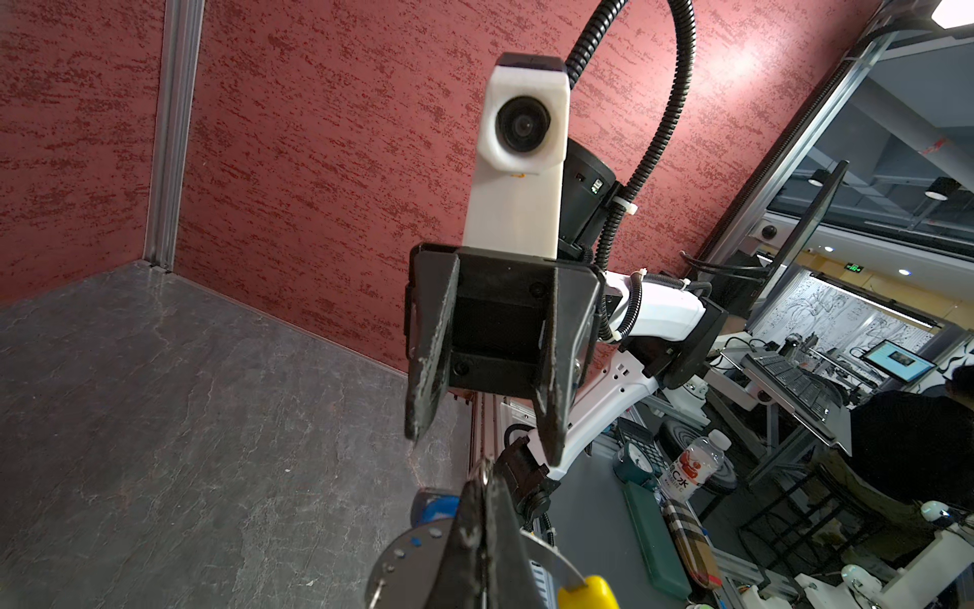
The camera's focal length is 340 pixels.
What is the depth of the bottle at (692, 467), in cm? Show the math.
Actual span ≈ 18.2 cm
Endpoints: (665, 495), (725, 435)
Span in pixels = sqrt((725 - 665)^2 + (495 - 435)^2) = 85 px
Depth = focal length * actual span / span in pixels = 340 * 18.2 / 85 = 72.8 cm
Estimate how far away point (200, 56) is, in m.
0.585
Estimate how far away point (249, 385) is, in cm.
54.9
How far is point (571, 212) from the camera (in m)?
0.233
